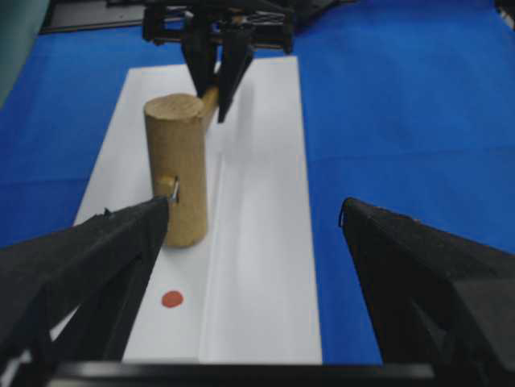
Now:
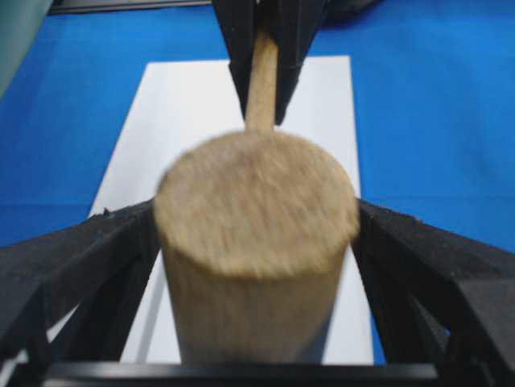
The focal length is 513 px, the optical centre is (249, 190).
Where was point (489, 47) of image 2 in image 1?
[411, 46]
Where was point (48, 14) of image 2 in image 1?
[39, 34]
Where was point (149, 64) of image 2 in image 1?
[129, 69]
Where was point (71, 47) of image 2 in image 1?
[61, 60]
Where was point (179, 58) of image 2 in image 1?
[156, 64]
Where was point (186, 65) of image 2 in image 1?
[161, 70]
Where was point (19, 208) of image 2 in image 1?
[26, 183]
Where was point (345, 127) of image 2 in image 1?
[294, 110]
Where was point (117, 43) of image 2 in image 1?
[102, 55]
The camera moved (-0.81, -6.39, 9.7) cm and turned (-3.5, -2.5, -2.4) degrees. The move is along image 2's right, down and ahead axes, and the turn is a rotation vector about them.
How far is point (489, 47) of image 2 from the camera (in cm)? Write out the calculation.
Same point in image 1: (411, 46)
Lens distortion: small
Corrected for the turn = (411, 46) rotated by (3.5, 2.5, 2.4) degrees = (446, 17)
Parallax in x = 446 - 489 = -43 px
Pixels from centre = 446 - 249 = 197 px
Depth = (focal length · move right - pixels from centre · move ahead) / parallax = (513 · (-0.81) - 197 · 9.7) / (-43) = (-415.53 - 1910.9) / (-43) = -2326.43 / (-43) = 54.1 cm
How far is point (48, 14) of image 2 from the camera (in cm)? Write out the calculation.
Same point in image 1: (39, 34)
Lens distortion: small
Corrected for the turn = (39, 34) rotated by (3.5, 2.5, 2.4) degrees = (68, -6)
Parallax in x = 68 - 48 = 20 px
Pixels from centre = 68 - 249 = -181 px
Depth = (focal length · move right - pixels from centre · move ahead) / parallax = (513 · (-0.81) - (-181) · 9.7) / 20 = (-415.53 - (-1755.7)) / 20 = 1340.17 / 20 = 67.0 cm
